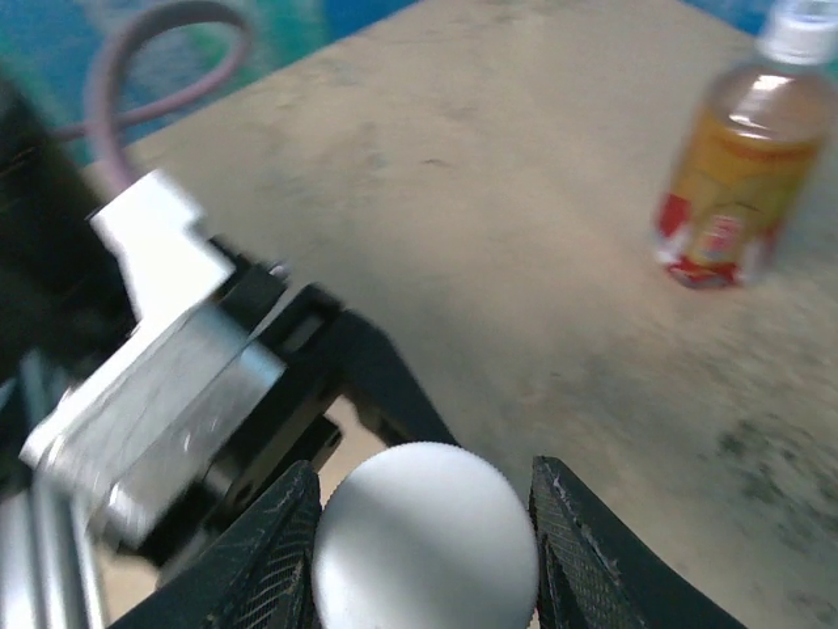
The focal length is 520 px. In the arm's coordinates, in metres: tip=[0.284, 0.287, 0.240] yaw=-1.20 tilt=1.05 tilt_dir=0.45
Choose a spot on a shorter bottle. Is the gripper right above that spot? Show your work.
Shorter bottle: at (766, 114)
Spot straight below the gripper: (427, 486)
Gap right in the picture ~ 0.157 m
Gap up in the picture ~ 0.194 m
Picture right, in the arm's axes = (cos(yaw), sin(yaw)) = (cos(-1.20), sin(-1.20)) = (0.362, -0.932)
Picture up, in the arm's axes = (-sin(yaw), cos(yaw)) = (0.932, 0.362)
Move = gap right * picture right + gap up * picture up = 0.157 * (0.362, -0.932) + 0.194 * (0.932, 0.362) = (0.238, -0.076) m
Target = tip + move = (0.284, 0.287) + (0.238, -0.076) = (0.522, 0.211) m
Length of the move = sqrt(0.238**2 + (-0.076)**2) = 0.250 m
Lined up (within 0.02 m)? 0.250 >= 0.02, so no
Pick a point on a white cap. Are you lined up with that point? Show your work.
White cap: at (799, 36)
Spot straight below the gripper: (427, 486)
Gap right in the picture ~ 0.160 m
Gap up in the picture ~ 0.203 m
Picture right, in the arm's axes = (cos(yaw), sin(yaw)) = (cos(-1.20), sin(-1.20)) = (0.362, -0.932)
Picture up, in the arm's axes = (-sin(yaw), cos(yaw)) = (0.932, 0.362)
Move = gap right * picture right + gap up * picture up = 0.160 * (0.362, -0.932) + 0.203 * (0.932, 0.362) = (0.247, -0.076) m
Target = tip + move = (0.284, 0.287) + (0.247, -0.076) = (0.531, 0.211) m
Length of the move = sqrt(0.247**2 + (-0.076)**2) = 0.258 m
Lined up (within 0.02 m)? 0.258 >= 0.02, so no
